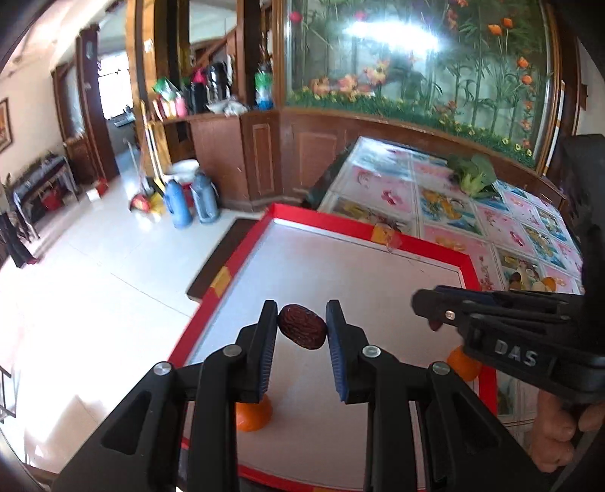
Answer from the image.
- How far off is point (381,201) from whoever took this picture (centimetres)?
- Around 36.3 cm.
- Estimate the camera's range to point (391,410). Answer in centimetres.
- That's 4.8 cm.
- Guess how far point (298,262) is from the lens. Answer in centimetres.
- Point (298,262) sits about 24.2 cm away.
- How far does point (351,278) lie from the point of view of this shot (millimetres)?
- About 230 mm from the camera.
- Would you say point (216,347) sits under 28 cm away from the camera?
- yes
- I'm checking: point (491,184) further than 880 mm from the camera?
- no
